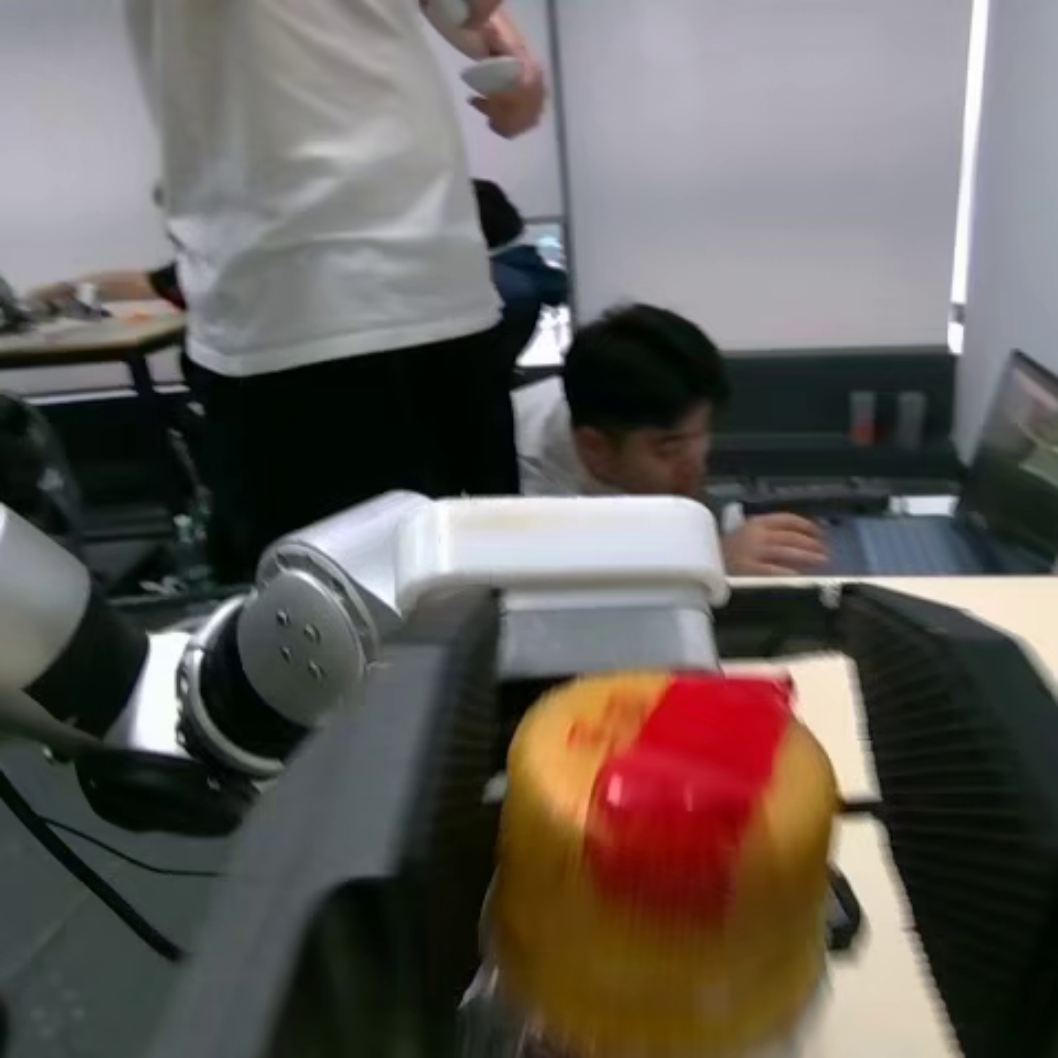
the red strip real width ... 1.3 cm.
